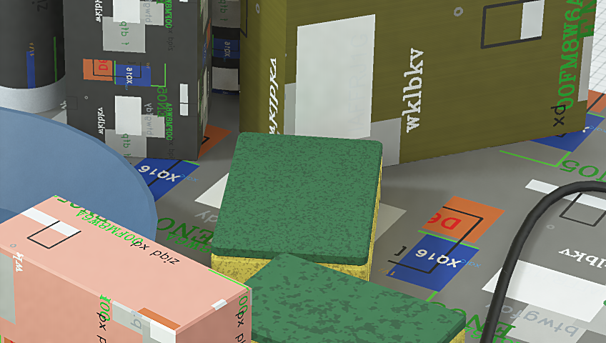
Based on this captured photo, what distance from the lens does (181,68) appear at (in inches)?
45.02

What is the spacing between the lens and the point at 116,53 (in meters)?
1.142

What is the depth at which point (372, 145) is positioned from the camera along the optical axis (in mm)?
1124

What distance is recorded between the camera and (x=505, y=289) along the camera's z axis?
3.481ft

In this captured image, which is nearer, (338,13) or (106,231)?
(106,231)

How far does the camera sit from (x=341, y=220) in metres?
1.060

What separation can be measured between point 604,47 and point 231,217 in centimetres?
176.4

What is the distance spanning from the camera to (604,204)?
1.142 m

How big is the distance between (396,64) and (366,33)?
0.088ft

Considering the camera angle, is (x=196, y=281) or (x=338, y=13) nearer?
(x=196, y=281)

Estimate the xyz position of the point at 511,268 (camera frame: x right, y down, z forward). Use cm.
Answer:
(9.9, 4.6, 107.7)

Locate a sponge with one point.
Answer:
(299,204)

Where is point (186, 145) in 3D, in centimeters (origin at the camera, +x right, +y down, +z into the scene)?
(-6.0, -1.3, 116.5)

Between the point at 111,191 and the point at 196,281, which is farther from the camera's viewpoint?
the point at 111,191

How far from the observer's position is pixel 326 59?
44.21 inches

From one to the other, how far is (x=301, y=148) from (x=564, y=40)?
15.8cm

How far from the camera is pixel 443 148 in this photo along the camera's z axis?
1.177 m

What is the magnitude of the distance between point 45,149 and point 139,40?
7.7cm
